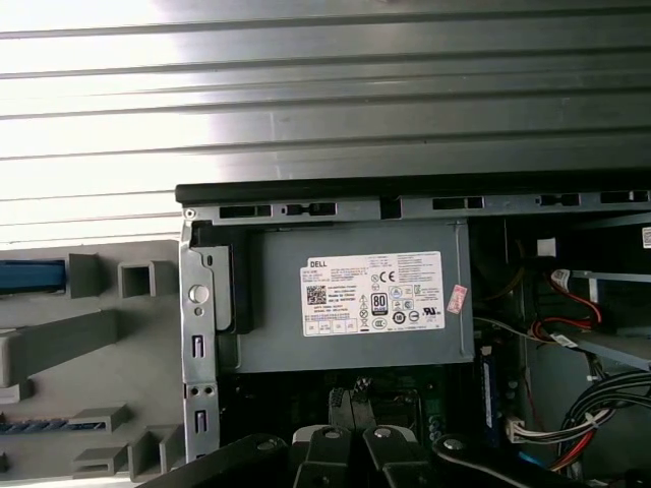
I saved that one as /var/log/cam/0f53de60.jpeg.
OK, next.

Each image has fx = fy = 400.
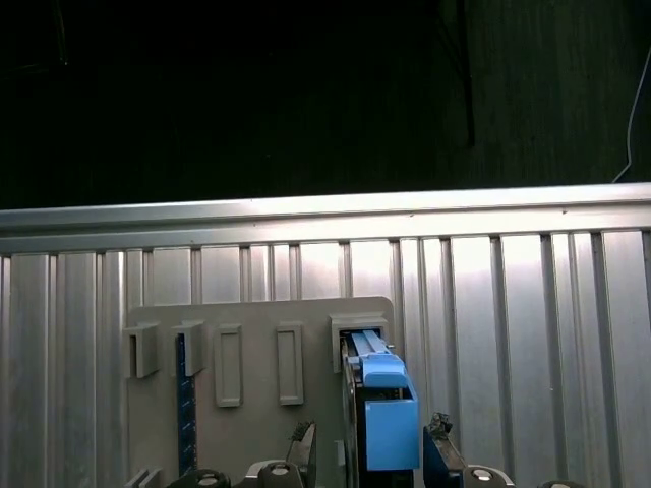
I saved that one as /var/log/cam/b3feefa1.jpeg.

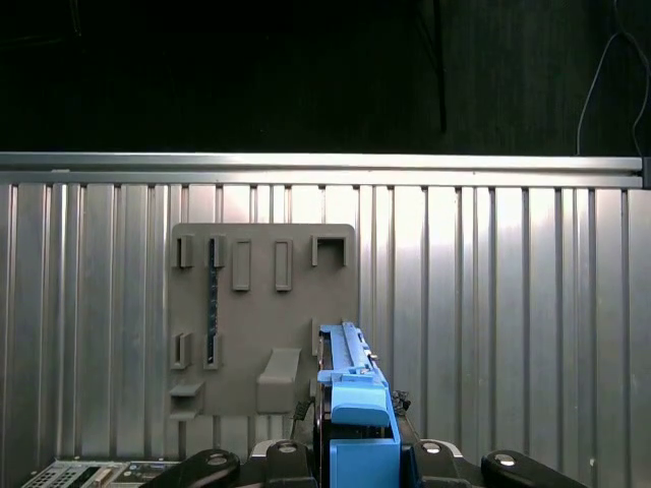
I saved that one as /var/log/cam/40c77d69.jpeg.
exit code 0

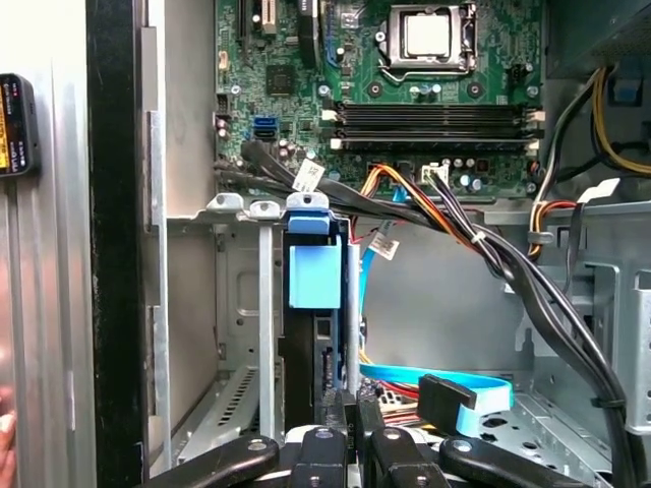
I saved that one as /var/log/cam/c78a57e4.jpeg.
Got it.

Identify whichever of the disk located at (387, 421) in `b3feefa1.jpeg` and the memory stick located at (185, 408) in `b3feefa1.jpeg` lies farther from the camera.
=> the memory stick
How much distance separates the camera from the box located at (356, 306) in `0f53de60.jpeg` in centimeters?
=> 21.8 centimetres
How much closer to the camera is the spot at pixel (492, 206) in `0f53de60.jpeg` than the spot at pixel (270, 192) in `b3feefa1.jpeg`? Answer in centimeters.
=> 86.1 centimetres
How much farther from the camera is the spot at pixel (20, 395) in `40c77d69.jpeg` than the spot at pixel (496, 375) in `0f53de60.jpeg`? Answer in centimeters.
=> 10.3 centimetres
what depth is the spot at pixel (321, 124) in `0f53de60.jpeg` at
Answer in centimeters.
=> 37.7 centimetres
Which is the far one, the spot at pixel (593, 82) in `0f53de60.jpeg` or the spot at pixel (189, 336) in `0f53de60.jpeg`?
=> the spot at pixel (593, 82) in `0f53de60.jpeg`
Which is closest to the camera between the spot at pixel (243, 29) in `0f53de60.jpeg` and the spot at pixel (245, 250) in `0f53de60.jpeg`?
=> the spot at pixel (245, 250) in `0f53de60.jpeg`
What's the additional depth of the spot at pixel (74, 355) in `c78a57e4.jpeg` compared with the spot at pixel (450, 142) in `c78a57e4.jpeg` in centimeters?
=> 5.3 centimetres
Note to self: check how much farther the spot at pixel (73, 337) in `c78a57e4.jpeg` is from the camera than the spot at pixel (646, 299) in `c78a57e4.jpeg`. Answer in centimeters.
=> 16.9 centimetres
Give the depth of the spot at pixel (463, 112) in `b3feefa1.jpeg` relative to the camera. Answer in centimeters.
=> 106.7 centimetres
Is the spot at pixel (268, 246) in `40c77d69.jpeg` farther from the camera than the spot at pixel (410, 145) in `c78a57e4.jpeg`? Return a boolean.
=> true
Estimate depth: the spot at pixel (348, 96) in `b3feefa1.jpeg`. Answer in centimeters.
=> 108.4 centimetres
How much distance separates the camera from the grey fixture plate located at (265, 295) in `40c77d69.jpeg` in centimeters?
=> 45.0 centimetres
